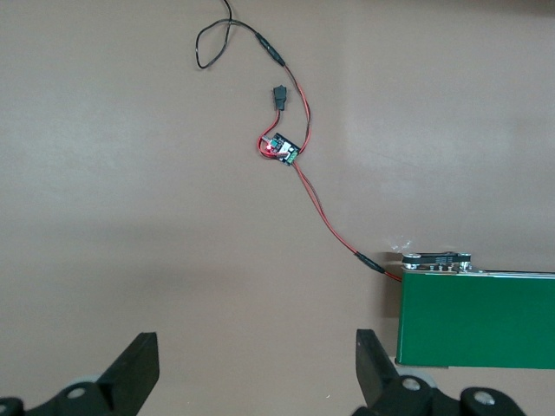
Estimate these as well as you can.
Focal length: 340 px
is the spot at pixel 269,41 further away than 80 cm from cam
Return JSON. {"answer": false}
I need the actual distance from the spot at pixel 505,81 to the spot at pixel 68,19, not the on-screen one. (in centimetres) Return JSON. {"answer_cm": 73}
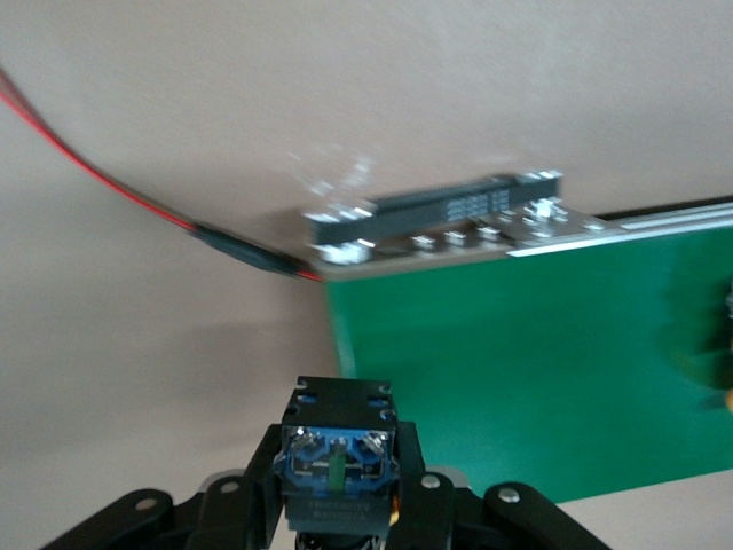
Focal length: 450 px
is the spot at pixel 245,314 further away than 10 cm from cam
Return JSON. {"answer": true}
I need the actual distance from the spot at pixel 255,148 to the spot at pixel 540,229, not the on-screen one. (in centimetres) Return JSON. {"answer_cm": 15}
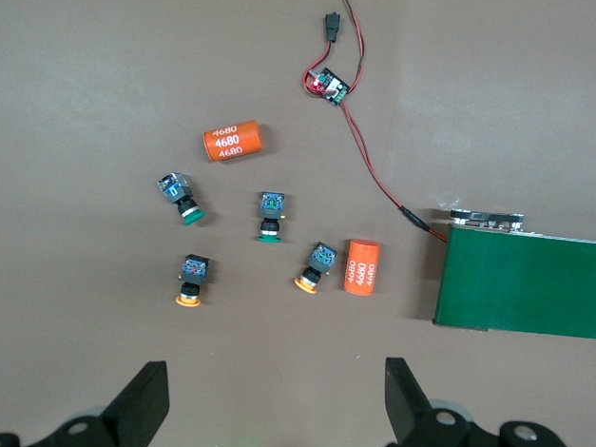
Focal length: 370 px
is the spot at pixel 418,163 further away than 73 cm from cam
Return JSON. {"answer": false}
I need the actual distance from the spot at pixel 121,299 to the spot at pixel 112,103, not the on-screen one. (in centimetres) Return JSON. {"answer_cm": 32}
